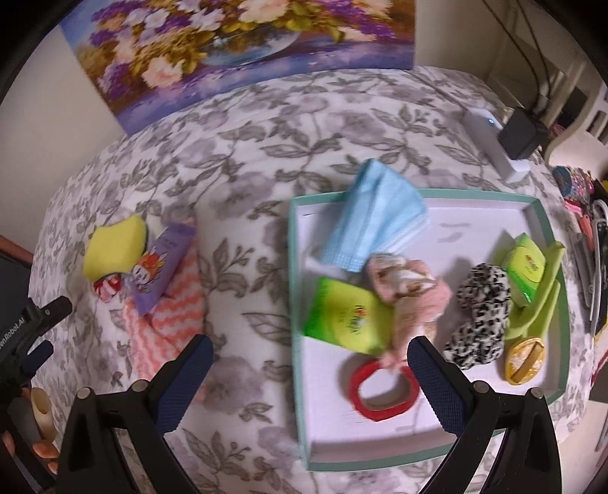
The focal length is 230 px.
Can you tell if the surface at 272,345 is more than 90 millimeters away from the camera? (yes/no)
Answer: yes
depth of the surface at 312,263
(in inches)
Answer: Maybe 8.0 inches.
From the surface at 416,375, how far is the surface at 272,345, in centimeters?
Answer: ~13.0 centimeters
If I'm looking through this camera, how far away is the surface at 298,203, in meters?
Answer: It's about 0.195 meters away.
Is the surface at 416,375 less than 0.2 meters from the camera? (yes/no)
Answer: yes
